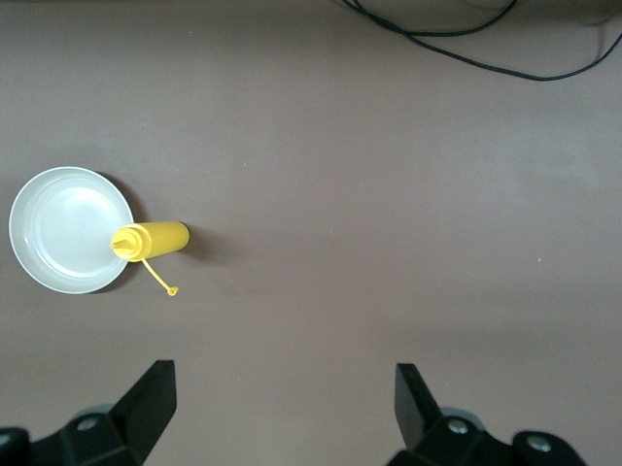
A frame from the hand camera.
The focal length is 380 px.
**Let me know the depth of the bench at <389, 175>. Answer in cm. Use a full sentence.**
The depth of the bench at <389, 175> is 57.9 cm.

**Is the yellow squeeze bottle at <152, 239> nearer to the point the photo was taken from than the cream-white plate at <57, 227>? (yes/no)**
Yes

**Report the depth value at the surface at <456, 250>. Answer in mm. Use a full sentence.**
The surface at <456, 250> is at a depth of 585 mm.

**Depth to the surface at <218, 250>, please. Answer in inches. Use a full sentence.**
The depth of the surface at <218, 250> is 23.5 in.

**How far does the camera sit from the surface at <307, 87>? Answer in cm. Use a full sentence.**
The surface at <307, 87> is at a depth of 57.3 cm.

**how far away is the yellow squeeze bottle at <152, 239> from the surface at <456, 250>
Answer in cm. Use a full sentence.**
Between the surface at <456, 250> and the yellow squeeze bottle at <152, 239>, the distance is 44.0 cm.

